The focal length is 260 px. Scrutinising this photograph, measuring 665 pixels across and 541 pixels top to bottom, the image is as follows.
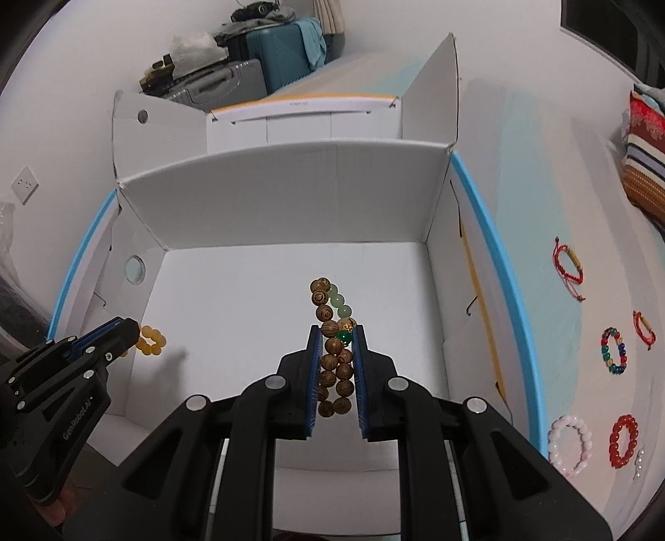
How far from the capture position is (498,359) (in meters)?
0.114

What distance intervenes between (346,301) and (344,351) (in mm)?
122

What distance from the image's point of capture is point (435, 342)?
0.209 meters

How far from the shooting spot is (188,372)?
0.661 ft

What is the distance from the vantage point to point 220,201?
22.3cm

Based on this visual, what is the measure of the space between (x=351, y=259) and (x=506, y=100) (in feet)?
2.953

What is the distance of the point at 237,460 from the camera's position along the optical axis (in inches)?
1.71

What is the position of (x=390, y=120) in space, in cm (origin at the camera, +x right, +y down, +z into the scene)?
(8.3, -24.6, 36.0)

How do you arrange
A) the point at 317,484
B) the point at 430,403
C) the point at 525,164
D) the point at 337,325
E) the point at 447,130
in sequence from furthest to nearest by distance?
the point at 525,164 > the point at 447,130 > the point at 317,484 > the point at 337,325 > the point at 430,403

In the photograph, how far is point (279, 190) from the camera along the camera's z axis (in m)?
0.214

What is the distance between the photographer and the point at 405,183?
20.5 cm

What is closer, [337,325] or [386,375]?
[386,375]

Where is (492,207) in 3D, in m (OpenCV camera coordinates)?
(0.217, -0.090, 0.310)

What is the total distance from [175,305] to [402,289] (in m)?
0.244

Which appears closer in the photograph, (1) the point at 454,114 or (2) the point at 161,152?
(1) the point at 454,114

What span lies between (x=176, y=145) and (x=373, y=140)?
0.982ft

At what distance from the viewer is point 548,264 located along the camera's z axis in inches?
9.72
